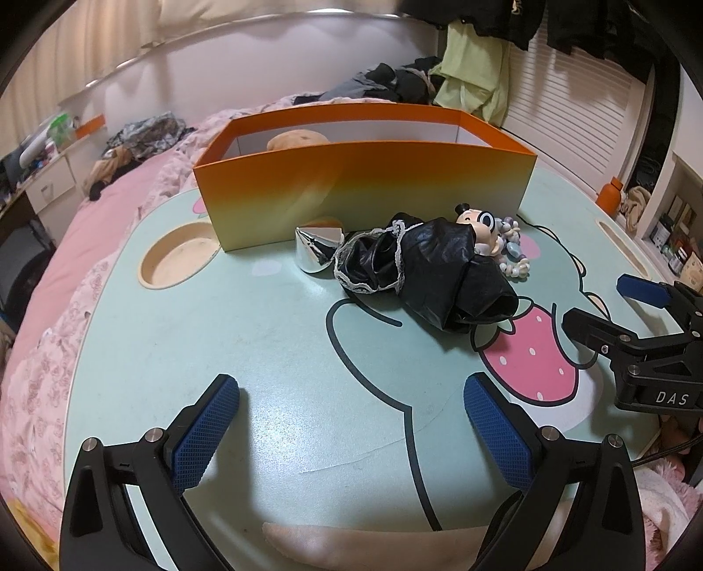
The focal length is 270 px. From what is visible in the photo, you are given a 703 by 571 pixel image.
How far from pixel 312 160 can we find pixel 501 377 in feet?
0.493

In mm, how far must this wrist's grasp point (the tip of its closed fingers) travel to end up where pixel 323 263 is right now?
61

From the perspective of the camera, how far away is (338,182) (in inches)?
5.88

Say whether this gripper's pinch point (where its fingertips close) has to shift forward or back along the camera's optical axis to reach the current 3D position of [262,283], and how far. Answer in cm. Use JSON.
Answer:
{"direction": "forward", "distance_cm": 2.5}

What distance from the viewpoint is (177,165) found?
2.036 feet

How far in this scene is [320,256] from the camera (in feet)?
0.491

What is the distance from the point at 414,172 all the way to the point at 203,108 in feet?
4.625

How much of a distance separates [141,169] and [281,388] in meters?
1.268

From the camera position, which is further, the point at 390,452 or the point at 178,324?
the point at 178,324

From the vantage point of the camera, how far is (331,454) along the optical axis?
0.313 ft

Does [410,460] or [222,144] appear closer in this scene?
[410,460]

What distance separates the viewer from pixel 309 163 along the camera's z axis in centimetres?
13.6

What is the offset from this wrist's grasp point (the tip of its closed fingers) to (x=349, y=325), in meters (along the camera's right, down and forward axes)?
(-0.001, -0.021, 0.005)

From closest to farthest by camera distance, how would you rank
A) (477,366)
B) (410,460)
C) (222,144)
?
(410,460) → (477,366) → (222,144)

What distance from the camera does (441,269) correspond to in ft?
0.350

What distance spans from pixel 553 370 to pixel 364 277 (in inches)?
4.57

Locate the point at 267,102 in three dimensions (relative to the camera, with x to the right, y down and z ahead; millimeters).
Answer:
(-416, -974, 1039)

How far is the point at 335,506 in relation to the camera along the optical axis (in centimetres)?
8.1

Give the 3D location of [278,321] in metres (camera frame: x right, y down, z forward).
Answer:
(-0.038, 0.012, 0.138)

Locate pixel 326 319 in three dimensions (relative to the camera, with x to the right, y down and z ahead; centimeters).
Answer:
(-1.3, 1.1, 13.8)

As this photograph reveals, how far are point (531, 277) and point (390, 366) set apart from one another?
0.122 meters

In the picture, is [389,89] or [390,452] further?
[389,89]

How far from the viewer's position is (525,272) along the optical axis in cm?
15.3

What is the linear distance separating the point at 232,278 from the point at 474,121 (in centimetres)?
26.3

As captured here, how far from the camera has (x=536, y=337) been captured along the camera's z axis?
127 millimetres

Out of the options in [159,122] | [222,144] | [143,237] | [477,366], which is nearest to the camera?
[477,366]

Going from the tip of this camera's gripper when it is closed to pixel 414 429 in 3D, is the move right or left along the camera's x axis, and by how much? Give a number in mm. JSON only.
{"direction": "right", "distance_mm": 27}
